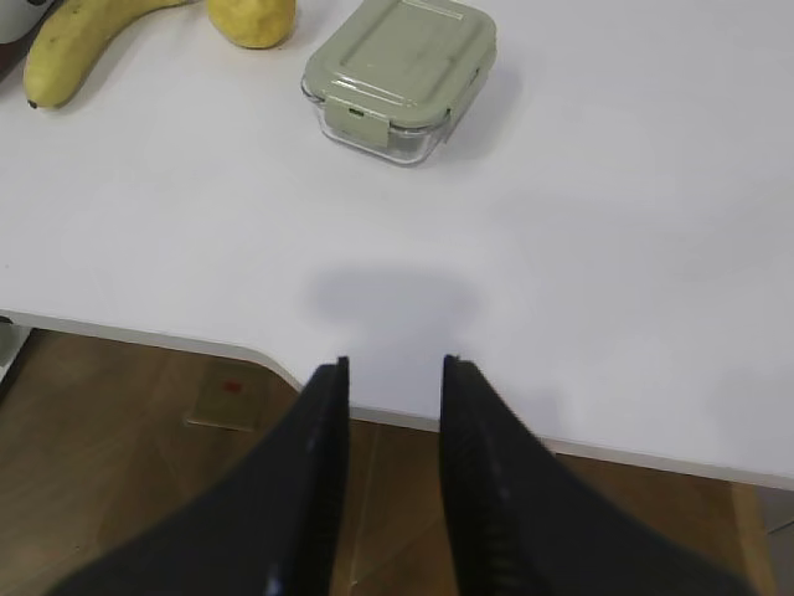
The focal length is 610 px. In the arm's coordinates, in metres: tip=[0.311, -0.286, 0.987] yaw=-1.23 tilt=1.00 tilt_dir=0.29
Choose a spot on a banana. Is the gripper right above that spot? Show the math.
Banana: at (72, 37)
Spot straight below the gripper: (354, 559)
Gap right in the picture ≈ -0.210 m
Gap up in the picture ≈ 0.346 m
Picture right, in the arm's axes = (cos(yaw), sin(yaw)) = (cos(-1.23), sin(-1.23)) = (0.334, -0.942)
Picture up, in the arm's axes = (-sin(yaw), cos(yaw)) = (0.942, 0.334)
Move = gap right · picture right + gap up · picture up = -0.210 · (0.334, -0.942) + 0.346 · (0.942, 0.334) = (0.256, 0.313) m
New position = tip + move = (0.311, -0.286) + (0.256, 0.313) = (0.567, 0.027) m
Length of the move = √(0.256² + 0.313²) = 0.404 m
Lined up (within 0.02 m)? 0.404 ≥ 0.02, so no
